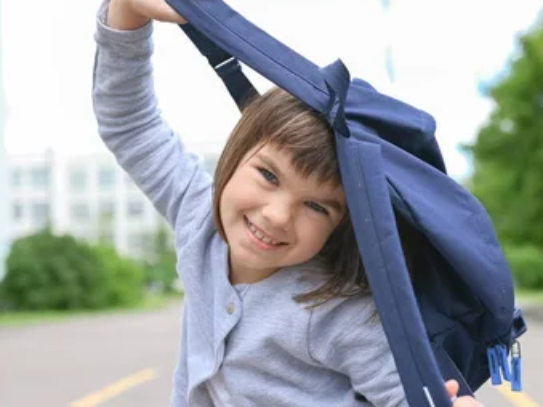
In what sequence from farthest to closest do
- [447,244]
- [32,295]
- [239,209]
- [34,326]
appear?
[32,295] → [34,326] → [239,209] → [447,244]

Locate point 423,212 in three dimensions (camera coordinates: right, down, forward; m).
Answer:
(0.26, 0.01, 1.52)

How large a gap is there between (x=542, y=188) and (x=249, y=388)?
20.9 m

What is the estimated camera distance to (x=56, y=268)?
2754cm

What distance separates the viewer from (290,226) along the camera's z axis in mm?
1700

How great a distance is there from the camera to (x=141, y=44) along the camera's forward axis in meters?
1.85

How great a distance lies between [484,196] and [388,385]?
27675 mm

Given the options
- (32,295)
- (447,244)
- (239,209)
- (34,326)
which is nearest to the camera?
(447,244)

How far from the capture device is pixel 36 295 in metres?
26.8

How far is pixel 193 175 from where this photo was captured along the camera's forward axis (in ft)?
6.71

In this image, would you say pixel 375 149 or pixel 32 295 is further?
pixel 32 295

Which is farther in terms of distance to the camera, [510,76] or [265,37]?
[510,76]

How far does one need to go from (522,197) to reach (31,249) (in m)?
14.3

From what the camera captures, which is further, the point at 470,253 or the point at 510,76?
the point at 510,76

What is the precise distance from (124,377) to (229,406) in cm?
883

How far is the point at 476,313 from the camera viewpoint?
62.0 inches

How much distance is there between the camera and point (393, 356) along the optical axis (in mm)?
1543

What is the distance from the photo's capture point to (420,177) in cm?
159

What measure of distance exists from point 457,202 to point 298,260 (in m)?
0.34

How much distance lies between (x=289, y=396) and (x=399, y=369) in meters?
0.41

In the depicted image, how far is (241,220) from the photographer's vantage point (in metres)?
1.78

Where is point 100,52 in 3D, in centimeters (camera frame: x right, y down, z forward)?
(-35, -31, 187)

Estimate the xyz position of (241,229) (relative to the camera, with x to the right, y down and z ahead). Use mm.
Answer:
(-59, 51, 1766)
